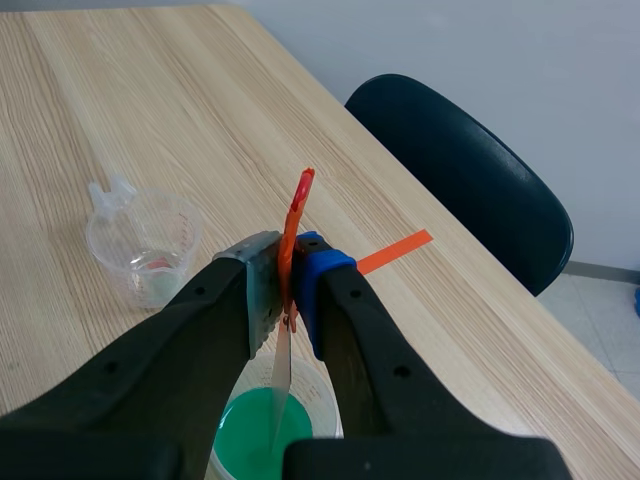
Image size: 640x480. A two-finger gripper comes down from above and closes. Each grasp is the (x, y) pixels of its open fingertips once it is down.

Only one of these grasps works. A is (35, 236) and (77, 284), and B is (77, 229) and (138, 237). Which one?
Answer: B

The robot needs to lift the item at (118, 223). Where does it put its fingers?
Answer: [[84, 232], [131, 236]]

